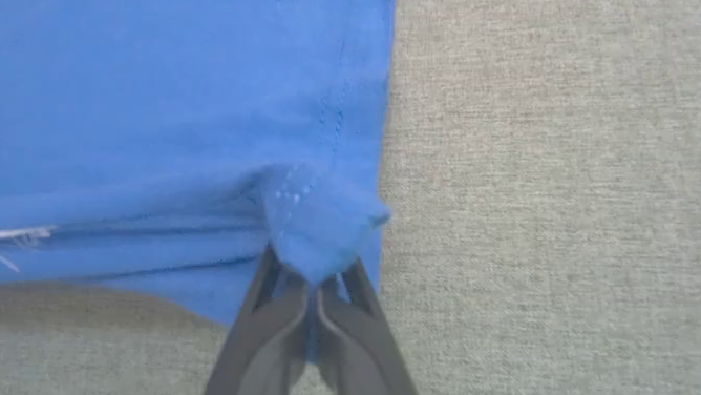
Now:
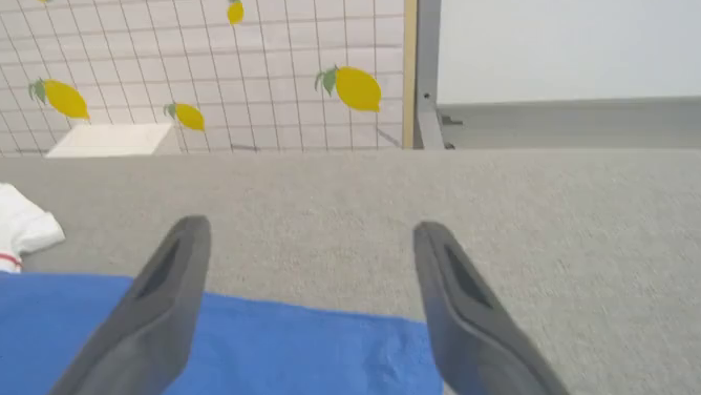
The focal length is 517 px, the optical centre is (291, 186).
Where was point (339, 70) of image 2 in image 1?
out of view
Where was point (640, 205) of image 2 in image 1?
out of view
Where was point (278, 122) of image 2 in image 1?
out of view
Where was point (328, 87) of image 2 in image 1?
out of view
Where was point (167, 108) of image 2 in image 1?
out of view
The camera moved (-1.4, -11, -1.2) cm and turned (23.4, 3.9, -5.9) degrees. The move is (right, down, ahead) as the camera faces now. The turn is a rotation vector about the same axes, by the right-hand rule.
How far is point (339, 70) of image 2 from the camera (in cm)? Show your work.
Match in image 1: out of view, so can't triangulate
Depth by eye ≈ 82.1 cm
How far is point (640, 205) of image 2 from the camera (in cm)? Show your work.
Match in image 1: out of view, so can't triangulate
Depth by eye ≈ 34.2 cm
